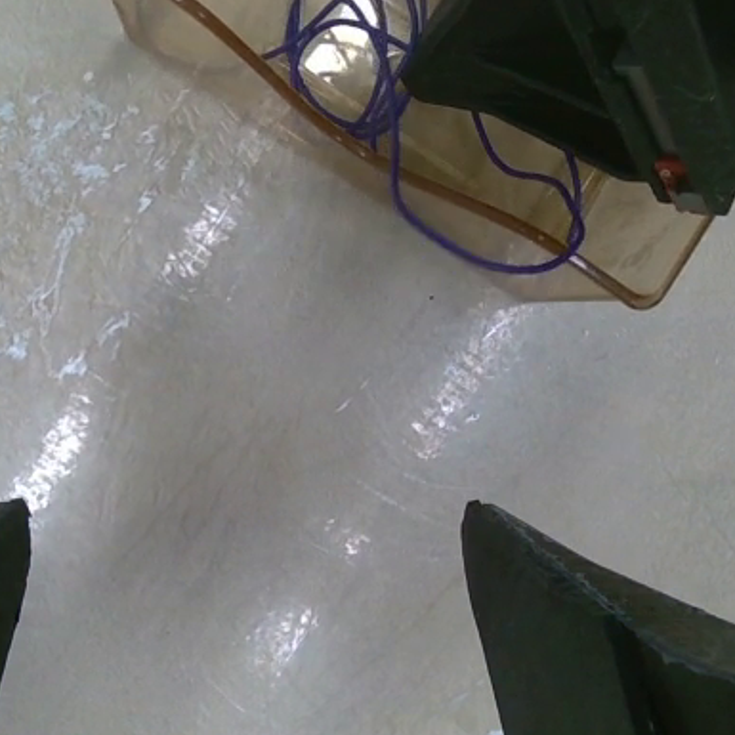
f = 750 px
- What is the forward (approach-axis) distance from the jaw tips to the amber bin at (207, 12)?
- 15.6 centimeters
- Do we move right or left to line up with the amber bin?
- left
